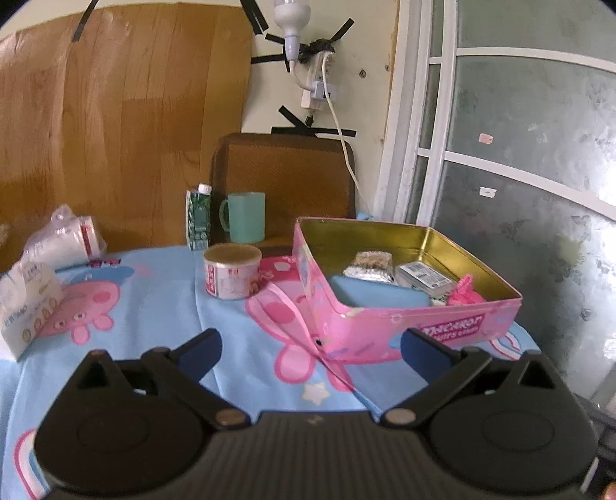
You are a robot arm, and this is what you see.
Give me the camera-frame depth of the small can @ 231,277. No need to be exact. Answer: 36cm
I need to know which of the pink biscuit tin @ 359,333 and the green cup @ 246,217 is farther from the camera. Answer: The green cup
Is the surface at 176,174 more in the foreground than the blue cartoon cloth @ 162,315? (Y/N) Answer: N
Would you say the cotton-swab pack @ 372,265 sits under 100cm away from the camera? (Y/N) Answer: Y
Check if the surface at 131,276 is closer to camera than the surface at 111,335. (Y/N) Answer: N
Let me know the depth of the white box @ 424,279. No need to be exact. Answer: 38cm
